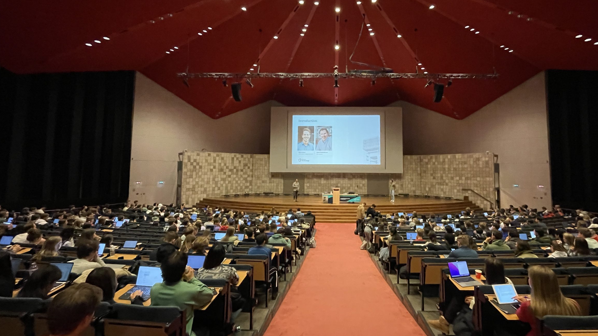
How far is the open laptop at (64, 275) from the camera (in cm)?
344.7
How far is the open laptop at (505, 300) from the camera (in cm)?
291.6
